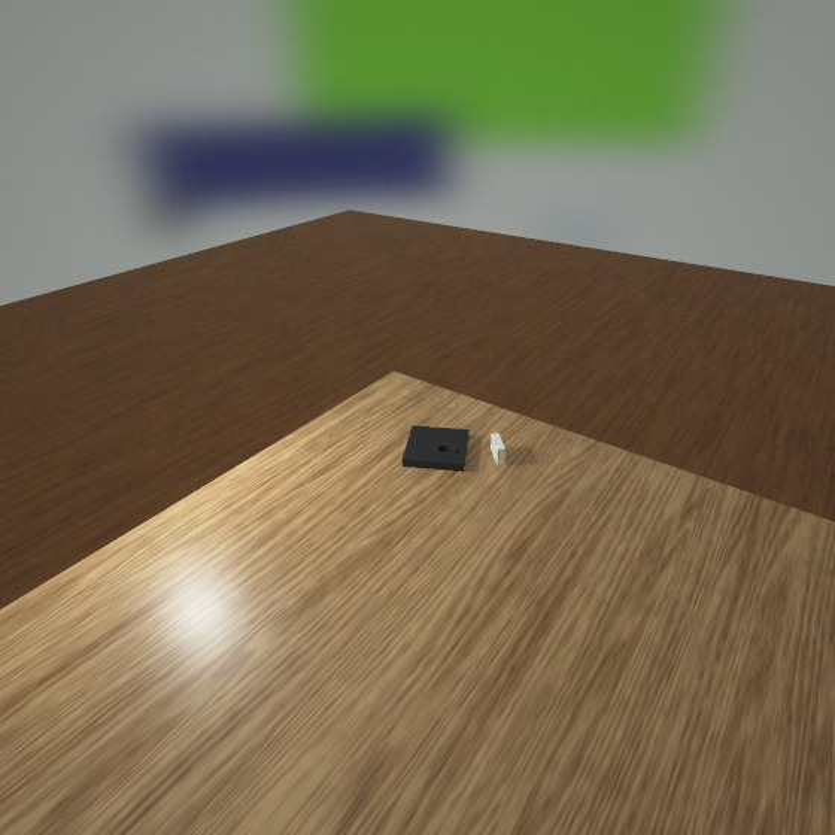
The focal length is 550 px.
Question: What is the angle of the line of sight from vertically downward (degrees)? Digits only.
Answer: 58

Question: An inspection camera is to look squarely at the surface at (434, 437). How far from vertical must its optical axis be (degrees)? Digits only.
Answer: 0

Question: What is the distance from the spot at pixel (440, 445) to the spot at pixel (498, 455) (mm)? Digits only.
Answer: 117

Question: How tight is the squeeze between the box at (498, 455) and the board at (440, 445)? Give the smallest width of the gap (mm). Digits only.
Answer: 46

